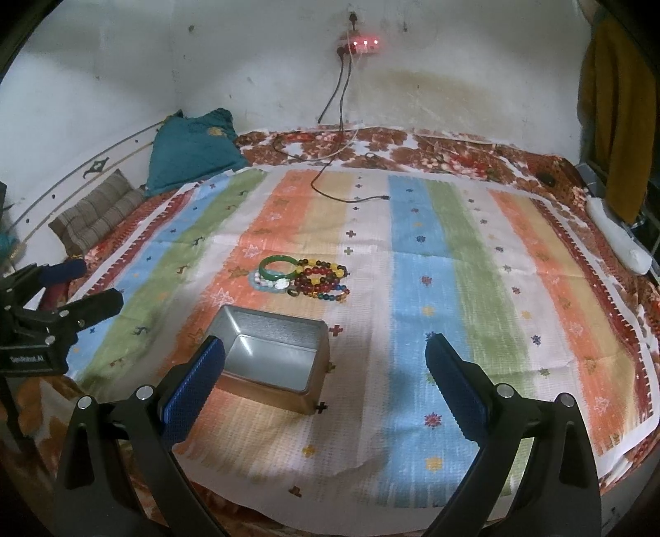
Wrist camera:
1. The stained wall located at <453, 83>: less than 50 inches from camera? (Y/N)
Y.
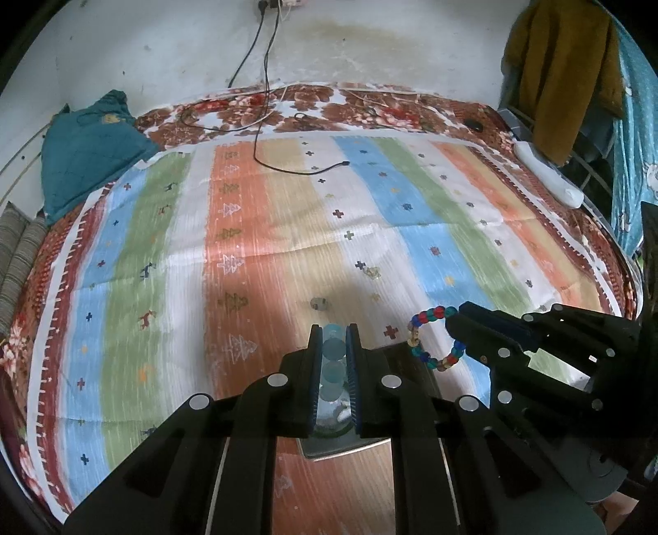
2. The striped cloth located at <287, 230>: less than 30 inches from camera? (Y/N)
Y.
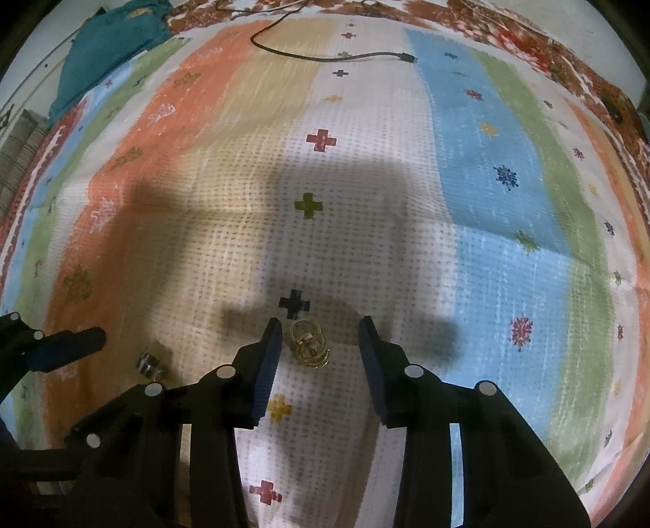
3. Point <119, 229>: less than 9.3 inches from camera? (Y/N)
Y.
